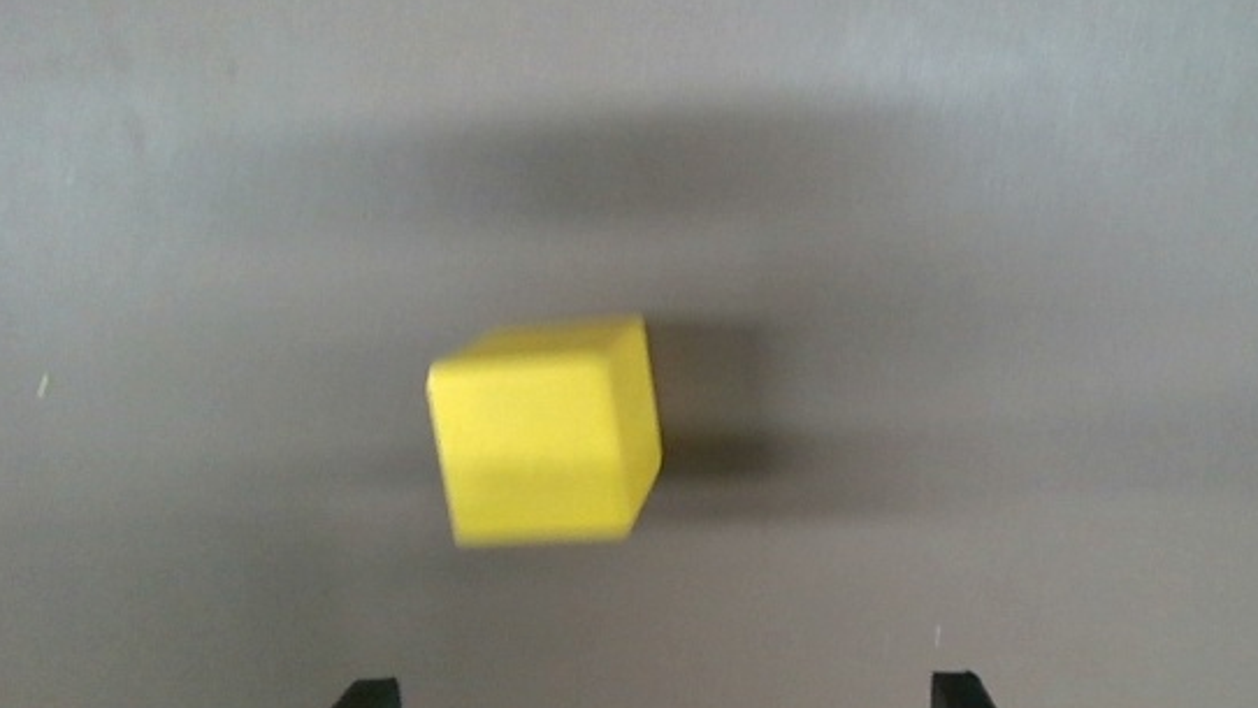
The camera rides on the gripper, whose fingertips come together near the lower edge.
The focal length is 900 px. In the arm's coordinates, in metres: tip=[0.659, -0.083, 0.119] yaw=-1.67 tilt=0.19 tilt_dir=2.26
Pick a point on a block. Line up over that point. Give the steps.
Block: at (544, 409)
Where the gripper would land: (741, 459)
Error right in the image ≈ -0.046 m
Error up in the image ≈ 0.030 m
Image right, in the arm's axes = (cos(yaw), sin(yaw)) = (cos(-1.67), sin(-1.67)) = (-0.099, -0.995)
Image up, in the arm's axes = (-sin(yaw), cos(yaw)) = (0.995, -0.099)
Move = error right * image right + error up * image up = -0.046 * (-0.099, -0.995) + 0.030 * (0.995, -0.099) = (0.034, 0.043) m
Target = tip + move = (0.659, -0.083) + (0.034, 0.043) = (0.693, -0.040) m
Distance to move = sqrt(0.034^2 + 0.043^2) = 0.055 m
Lined up before the move (within 0.02 m)? 0.055 >= 0.02, so no
